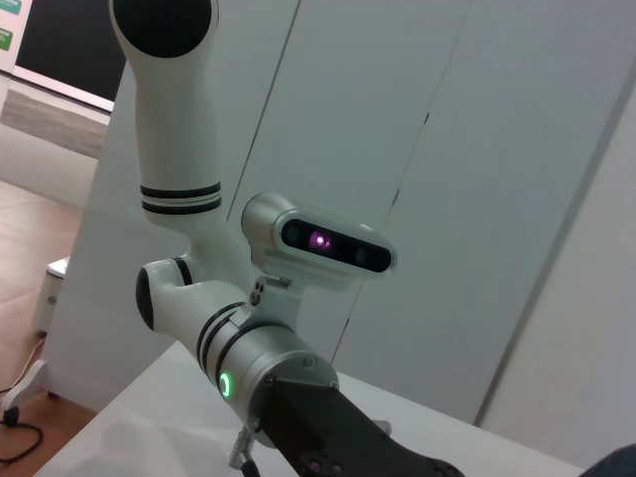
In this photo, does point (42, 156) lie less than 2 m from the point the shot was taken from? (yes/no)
No
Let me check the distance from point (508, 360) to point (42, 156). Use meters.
3.6 m
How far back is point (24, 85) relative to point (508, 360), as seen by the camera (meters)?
2.7 m
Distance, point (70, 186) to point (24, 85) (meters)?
0.7 m
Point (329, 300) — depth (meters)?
1.6 m
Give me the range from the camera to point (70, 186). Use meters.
4.1 m
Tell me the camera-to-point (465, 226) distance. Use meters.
1.4 m
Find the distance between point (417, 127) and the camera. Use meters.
1.4 m
